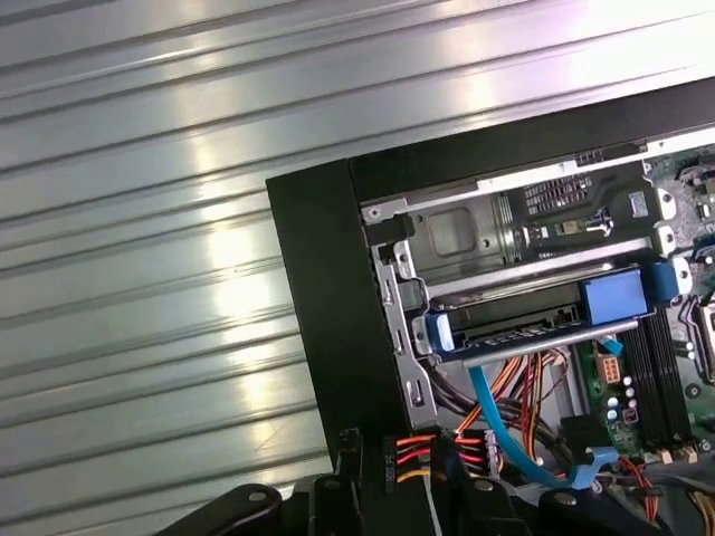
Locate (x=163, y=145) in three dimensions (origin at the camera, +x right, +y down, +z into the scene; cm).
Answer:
(-15.8, -10.4, 35.9)

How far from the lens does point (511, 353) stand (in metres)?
0.214

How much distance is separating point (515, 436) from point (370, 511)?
19.1 centimetres

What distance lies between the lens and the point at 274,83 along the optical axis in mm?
358

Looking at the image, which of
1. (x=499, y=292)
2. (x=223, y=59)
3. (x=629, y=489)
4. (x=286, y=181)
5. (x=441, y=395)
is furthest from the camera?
(x=223, y=59)

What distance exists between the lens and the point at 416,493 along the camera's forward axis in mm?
189

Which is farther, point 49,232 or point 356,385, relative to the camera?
point 49,232

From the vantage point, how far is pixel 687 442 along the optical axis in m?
0.335

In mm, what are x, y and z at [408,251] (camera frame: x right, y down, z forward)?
(23, -10, 202)

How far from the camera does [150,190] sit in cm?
36.0

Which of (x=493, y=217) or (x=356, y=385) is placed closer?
(x=356, y=385)

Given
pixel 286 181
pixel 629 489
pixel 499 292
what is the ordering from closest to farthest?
pixel 286 181, pixel 499 292, pixel 629 489

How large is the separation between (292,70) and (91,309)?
0.839 feet

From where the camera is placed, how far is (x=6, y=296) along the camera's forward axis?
14.11 inches

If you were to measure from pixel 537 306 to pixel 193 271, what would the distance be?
26.8cm

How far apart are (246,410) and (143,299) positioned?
0.124m

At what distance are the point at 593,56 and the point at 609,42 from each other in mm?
17

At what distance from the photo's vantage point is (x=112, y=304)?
1.180ft

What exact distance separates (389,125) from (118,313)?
269 mm

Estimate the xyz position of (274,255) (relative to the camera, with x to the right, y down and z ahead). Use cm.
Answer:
(-6.8, -1.5, 36.2)

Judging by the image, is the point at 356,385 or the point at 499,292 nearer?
the point at 356,385

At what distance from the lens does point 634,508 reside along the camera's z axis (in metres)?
0.297

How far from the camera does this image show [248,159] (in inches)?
14.18
